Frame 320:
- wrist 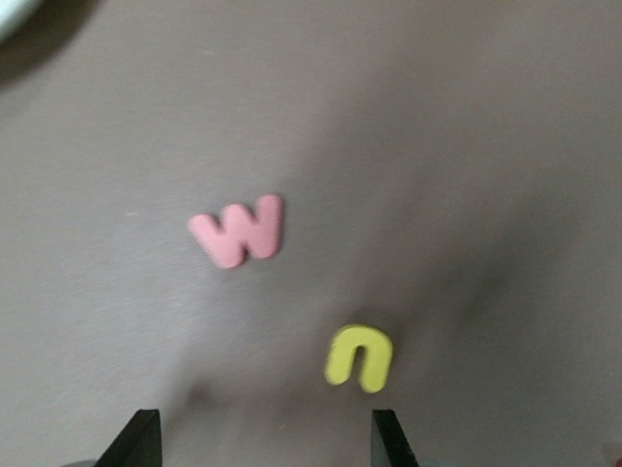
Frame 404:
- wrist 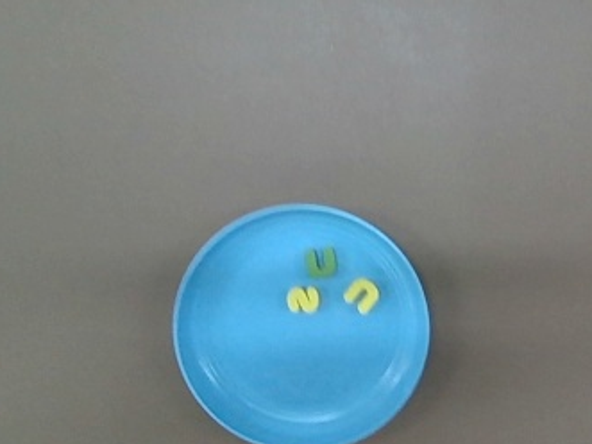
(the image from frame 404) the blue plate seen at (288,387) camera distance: 57 centimetres
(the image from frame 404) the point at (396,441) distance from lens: 57 centimetres
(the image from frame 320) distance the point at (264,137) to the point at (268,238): 4 centimetres
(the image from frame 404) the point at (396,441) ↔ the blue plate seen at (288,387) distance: 10 centimetres
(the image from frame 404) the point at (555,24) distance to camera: 52 centimetres
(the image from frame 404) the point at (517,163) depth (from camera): 53 centimetres
